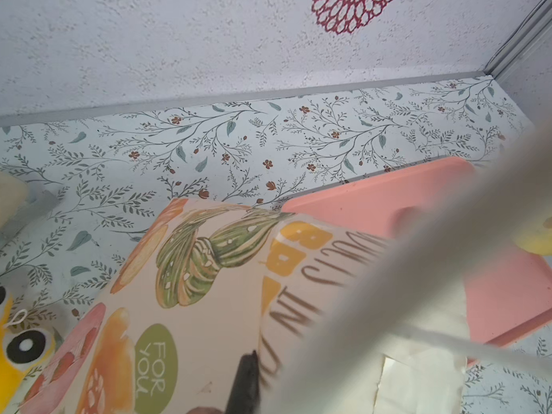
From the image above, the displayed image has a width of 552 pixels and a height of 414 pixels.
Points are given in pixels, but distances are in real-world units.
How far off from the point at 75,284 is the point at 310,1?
0.522m

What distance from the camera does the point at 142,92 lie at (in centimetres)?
47.3

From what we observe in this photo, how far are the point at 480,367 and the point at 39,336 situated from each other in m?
0.518

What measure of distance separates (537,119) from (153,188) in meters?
0.849

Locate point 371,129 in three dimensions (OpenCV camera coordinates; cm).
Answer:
(17.8, -13.7, 52.7)

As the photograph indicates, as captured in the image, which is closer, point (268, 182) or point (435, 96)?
point (268, 182)

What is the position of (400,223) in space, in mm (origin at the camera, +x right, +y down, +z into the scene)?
(195, 24, 436)

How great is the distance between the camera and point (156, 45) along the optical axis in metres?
0.421

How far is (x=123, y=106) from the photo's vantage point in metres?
0.458

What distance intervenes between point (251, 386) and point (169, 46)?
48.8 cm

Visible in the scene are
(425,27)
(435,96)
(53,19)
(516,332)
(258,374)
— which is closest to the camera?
(258,374)

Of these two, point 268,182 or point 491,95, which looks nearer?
point 268,182

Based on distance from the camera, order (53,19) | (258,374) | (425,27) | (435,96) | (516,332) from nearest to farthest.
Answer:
(258,374), (53,19), (516,332), (425,27), (435,96)

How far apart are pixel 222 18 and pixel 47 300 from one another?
1.452ft

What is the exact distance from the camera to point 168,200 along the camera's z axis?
387mm

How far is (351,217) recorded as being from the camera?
425 mm

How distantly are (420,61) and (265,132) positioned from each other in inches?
16.70

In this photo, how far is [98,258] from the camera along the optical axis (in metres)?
0.332

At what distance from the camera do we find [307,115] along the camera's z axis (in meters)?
0.516

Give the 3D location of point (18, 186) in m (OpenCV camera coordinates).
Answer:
(-0.324, -0.025, 0.317)

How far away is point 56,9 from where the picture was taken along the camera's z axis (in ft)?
1.124

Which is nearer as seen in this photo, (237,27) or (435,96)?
(237,27)

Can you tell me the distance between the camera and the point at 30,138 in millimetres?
392
